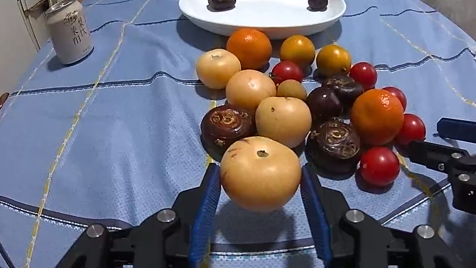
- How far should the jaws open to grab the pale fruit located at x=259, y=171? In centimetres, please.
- 4 centimetres.
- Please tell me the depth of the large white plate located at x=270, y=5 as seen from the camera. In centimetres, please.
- 38 centimetres.
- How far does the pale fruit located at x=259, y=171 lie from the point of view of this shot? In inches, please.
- 4 inches.
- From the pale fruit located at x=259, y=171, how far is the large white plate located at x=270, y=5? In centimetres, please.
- 34 centimetres.
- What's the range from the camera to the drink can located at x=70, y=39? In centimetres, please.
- 25 centimetres.
